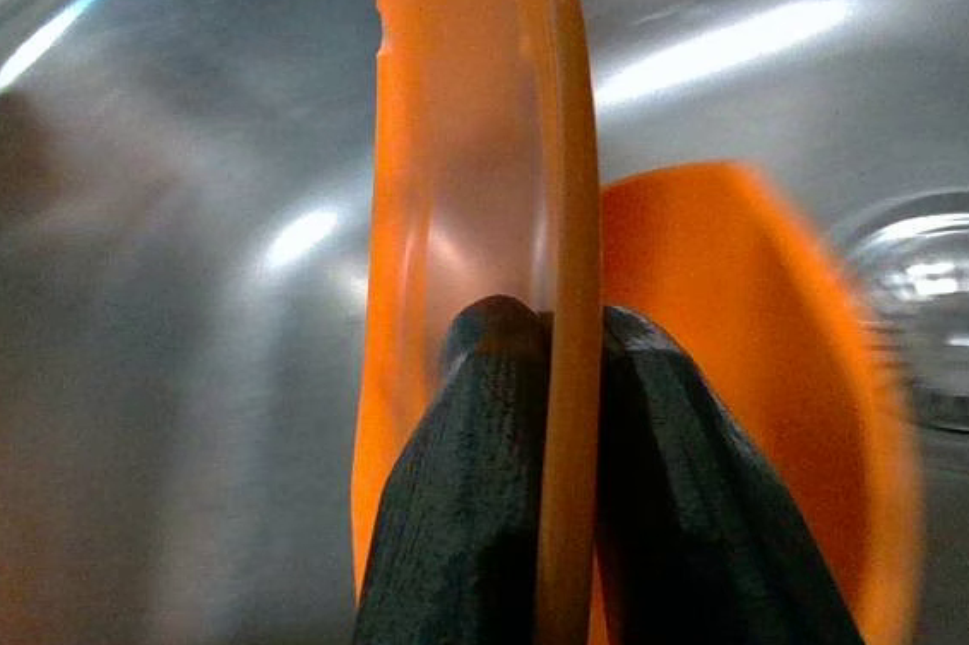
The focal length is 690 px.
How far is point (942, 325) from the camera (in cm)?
25.1
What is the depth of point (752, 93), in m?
0.304
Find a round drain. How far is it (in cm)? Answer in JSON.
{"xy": [963, 320], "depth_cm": 24.8}
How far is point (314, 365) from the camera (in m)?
0.353
